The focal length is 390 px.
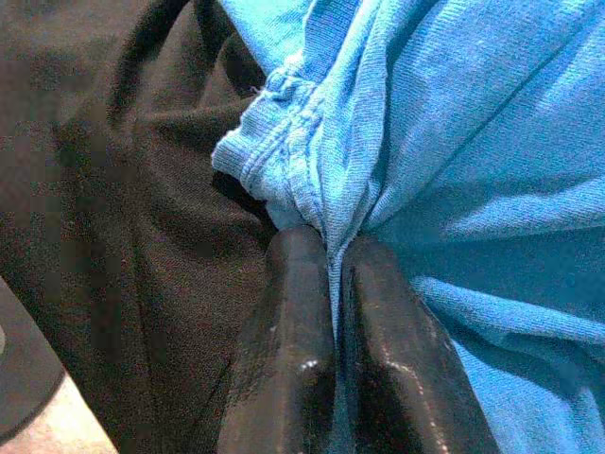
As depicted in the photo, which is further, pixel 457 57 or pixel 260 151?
pixel 260 151

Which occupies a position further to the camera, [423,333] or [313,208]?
[313,208]

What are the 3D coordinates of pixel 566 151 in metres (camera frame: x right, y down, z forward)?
(0.059, -0.017, 0.086)

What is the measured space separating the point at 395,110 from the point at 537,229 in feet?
0.137

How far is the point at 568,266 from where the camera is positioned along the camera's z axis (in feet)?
0.311

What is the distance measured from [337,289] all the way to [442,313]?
1.19 inches

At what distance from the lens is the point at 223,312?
0.336ft

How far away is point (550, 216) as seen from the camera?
9.2 cm

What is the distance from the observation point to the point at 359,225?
0.308 feet

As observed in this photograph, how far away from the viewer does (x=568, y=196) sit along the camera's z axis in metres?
0.090

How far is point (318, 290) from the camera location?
0.073 m

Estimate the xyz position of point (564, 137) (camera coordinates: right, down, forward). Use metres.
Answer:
(0.057, -0.020, 0.084)

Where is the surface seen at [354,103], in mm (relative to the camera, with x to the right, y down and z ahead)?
(11, -29, 90)

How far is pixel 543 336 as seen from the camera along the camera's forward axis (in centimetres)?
10.1

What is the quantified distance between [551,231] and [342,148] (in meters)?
0.054

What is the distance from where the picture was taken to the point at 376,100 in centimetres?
8.8

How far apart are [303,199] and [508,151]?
0.050m

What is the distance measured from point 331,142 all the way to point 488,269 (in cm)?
5.0

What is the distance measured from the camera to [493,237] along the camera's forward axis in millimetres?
90

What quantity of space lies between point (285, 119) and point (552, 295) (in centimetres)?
8.1
